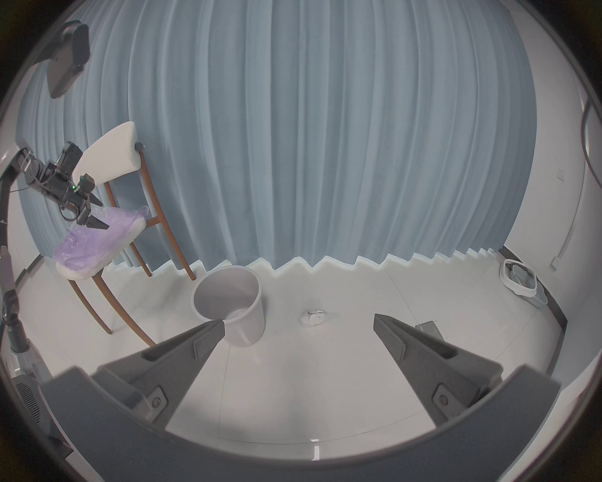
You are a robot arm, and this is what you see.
Tell me how far into the scene the spot at pixel 329,278 sits, measured from the camera. Reply in plain English. Answer: Around 30.3 inches.
Tell me the distance between the camera and the spot at pixel 368,186. Reply in plain English. Answer: About 24.2 inches from the camera.
What's the depth to the spot at pixel 360,317? Reply in plain English. Answer: Its depth is about 23.2 inches.
From the spot at pixel 368,186, how far is the spot at pixel 360,217? Reply in plain English. Answer: Around 5.7 inches.
Roughly how much farther back than the spot at pixel 360,217 is the spot at pixel 214,264? Reply in plain English. Answer: Roughly 5.4 inches.
Depth reading at the spot at pixel 219,165? Reply in plain English. Answer: 22.0 inches.
